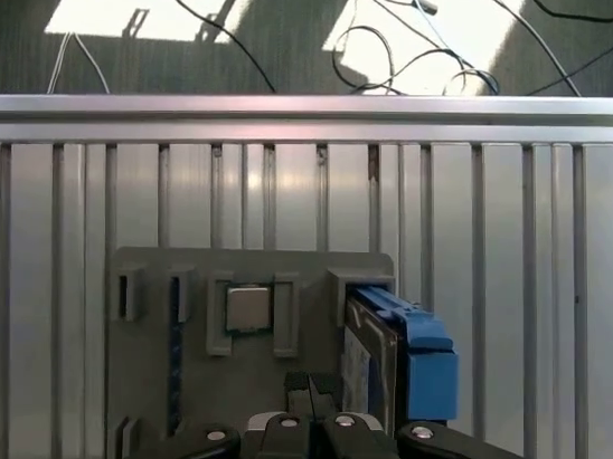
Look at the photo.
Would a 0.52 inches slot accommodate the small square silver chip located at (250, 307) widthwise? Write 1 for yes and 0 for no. 0
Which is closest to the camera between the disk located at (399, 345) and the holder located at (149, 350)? the disk
